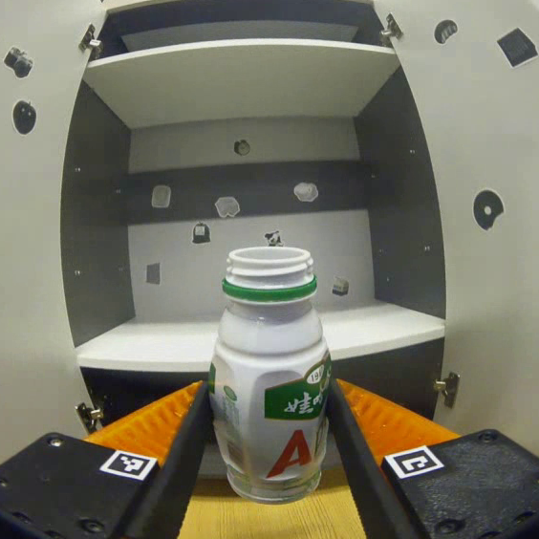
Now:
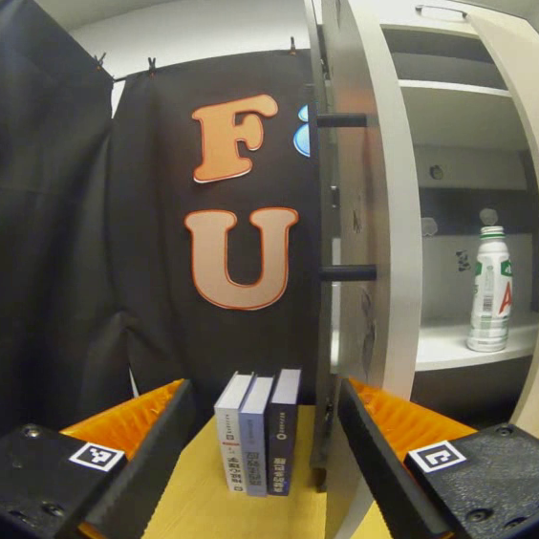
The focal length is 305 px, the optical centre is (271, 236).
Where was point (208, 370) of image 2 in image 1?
hidden
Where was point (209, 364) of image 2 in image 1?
hidden
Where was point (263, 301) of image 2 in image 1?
hidden
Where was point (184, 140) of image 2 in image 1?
hidden
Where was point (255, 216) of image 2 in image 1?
hidden
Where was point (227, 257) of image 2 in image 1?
hidden
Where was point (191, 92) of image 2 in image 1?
hidden
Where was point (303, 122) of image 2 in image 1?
hidden
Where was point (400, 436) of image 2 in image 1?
on the gripper
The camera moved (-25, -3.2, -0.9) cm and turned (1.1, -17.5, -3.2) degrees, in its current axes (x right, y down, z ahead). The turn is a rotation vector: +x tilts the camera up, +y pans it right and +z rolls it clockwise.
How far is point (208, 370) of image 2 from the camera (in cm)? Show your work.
In image 1: hidden, so can't triangulate
Estimated depth ~ 78.5 cm
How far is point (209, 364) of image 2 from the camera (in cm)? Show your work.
In image 1: hidden, so can't triangulate
Estimated depth ~ 78.6 cm
